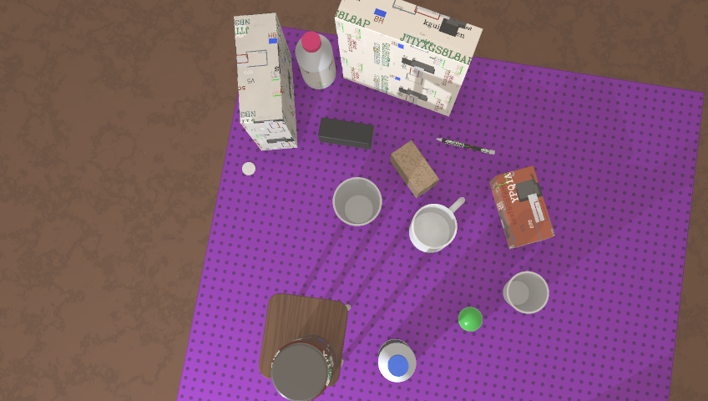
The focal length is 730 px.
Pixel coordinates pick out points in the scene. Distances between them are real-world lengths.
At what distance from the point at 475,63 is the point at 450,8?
82.0 centimetres

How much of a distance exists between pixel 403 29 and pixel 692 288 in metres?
1.32

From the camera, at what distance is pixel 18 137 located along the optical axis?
80.18 inches

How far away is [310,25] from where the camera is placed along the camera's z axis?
2.05m

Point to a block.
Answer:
[346, 133]

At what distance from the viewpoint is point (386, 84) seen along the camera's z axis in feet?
4.03

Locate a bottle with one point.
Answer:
(316, 60)

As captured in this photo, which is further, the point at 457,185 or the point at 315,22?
the point at 315,22

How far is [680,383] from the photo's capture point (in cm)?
189.6

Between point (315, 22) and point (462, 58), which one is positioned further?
point (315, 22)

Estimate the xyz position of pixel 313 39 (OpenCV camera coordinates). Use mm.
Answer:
(-62, -248, 1130)

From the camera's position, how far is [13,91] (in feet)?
6.74

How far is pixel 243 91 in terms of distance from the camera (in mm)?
1081

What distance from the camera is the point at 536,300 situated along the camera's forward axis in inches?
46.38

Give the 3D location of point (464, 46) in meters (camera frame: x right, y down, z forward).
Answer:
(0.150, -0.210, 0.998)

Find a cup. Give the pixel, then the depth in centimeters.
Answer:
[526,292], 122.5 centimeters

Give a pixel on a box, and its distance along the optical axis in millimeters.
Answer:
(405, 50), 1031 millimeters

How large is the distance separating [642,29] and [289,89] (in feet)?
4.10

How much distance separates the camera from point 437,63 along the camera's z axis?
1031mm

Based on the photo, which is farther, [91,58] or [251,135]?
[91,58]

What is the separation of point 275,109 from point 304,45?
4.91 inches
